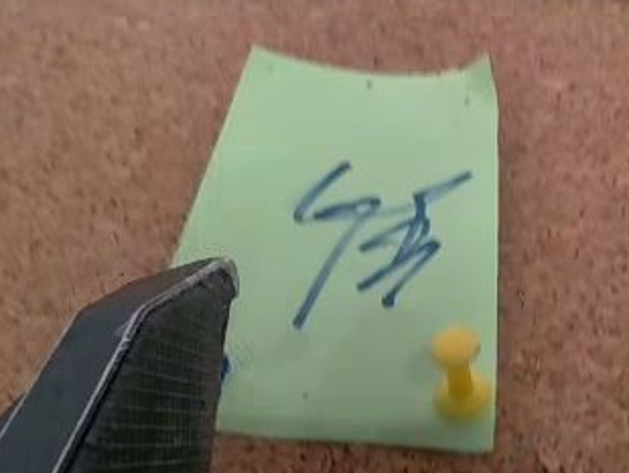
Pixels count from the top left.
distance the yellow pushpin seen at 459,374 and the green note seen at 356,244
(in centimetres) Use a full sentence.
The actual distance between the yellow pushpin seen at 459,374 and the green note seen at 356,244 is close to 3.4 centimetres.

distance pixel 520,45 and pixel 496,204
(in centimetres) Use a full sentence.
The actual distance between pixel 520,45 and pixel 496,204 is close to 4.8 centimetres.

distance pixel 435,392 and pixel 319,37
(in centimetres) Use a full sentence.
The actual distance between pixel 435,392 and pixel 319,37 is close to 9.0 centimetres.

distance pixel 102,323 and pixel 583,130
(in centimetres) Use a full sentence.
The actual distance between pixel 102,323 and pixel 583,130 is close to 10.4 centimetres.

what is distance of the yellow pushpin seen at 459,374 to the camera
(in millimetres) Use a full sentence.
The yellow pushpin seen at 459,374 lies at roughly 109 millimetres from the camera.

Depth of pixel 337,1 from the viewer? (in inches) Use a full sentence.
The estimated depth of pixel 337,1 from the camera is 7.2 inches.

